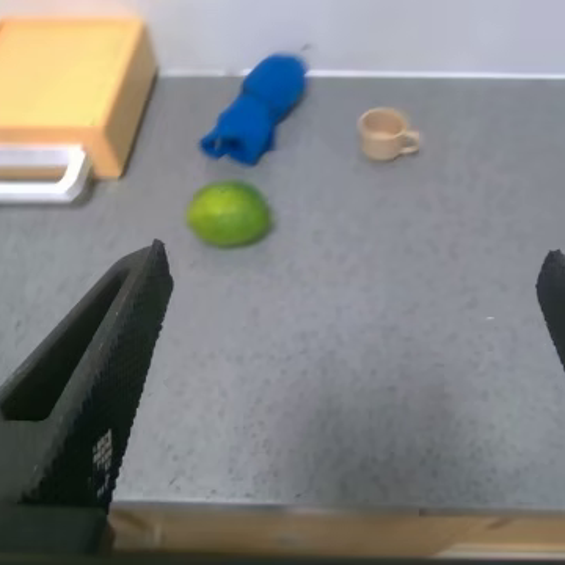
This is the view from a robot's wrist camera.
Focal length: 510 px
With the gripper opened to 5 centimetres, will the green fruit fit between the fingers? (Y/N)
N
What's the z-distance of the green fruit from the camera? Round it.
50 centimetres
